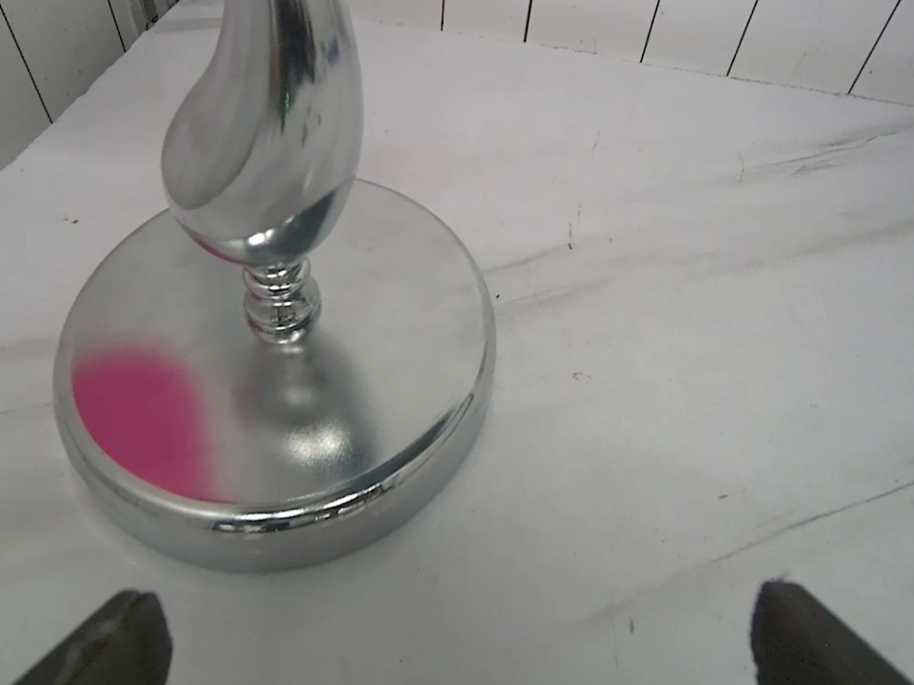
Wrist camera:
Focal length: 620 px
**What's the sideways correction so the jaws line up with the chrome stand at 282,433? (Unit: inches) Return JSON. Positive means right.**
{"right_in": -1.7}

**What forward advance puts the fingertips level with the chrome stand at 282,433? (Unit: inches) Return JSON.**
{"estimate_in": 3.1}

